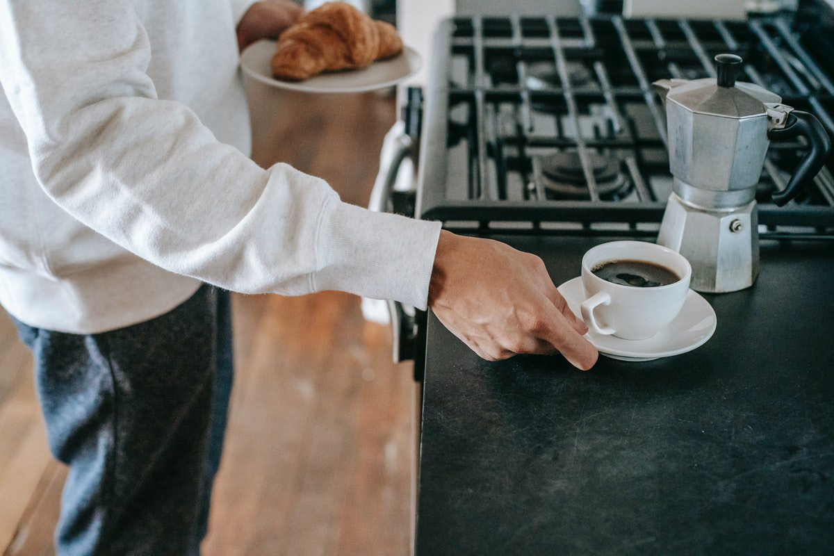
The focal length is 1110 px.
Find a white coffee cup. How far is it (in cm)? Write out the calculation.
Position in the image: (631, 298)
Endpoints: (581, 305), (691, 274)
Span in pixels = √((691 - 581)² + (305 - 274)²) = 114 px
Physical span ≈ 9.3 cm
Distance = focal length · physical span / span in pixels = 1110 · 9.3 / 114 = 90.6 cm
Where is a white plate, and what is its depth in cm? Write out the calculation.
Position in the image: (332, 79)
Endpoints: (240, 66), (415, 72)
Span in pixels = √((415 - 240)² + (72 - 66)²) = 175 px
Physical span ≈ 20.9 cm
Distance = focal length · physical span / span in pixels = 1110 · 20.9 / 175 = 132.6 cm
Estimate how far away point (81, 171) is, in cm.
87.9
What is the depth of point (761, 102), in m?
0.928
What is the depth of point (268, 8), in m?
1.396
